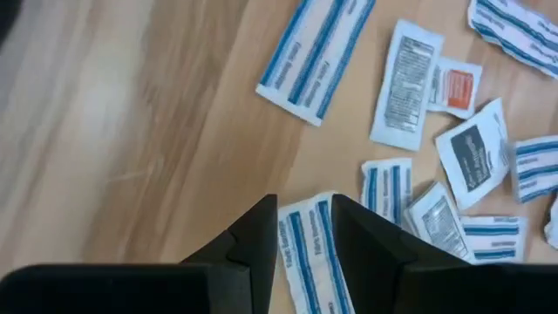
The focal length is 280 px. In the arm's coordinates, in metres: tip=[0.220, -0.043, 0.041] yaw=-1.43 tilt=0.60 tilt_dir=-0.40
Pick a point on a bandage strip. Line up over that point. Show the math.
Bandage strip: at (307, 253)
Going straight down, the gripper lands at: (283, 208)
Offset right in the picture ~ 0.014 m
Offset up in the picture ~ -0.022 m
Picture right, in the arm's axes = (cos(yaw), sin(yaw)) = (cos(-1.43), sin(-1.43)) = (0.140, -0.990)
Picture up, in the arm's axes = (-sin(yaw), cos(yaw)) = (0.990, 0.140)
Move = offset right * picture right + offset up * picture up = 0.014 * (0.140, -0.990) + (-0.022) * (0.990, 0.140) = (-0.020, -0.017) m
Goal = tip + move = (0.220, -0.043) + (-0.020, -0.017) = (0.200, -0.060) m
Distance to move = sqrt((-0.020)**2 + (-0.017)**2) = 0.026 m
Lined up already (within 0.02 m)? 0.026 >= 0.02, so no
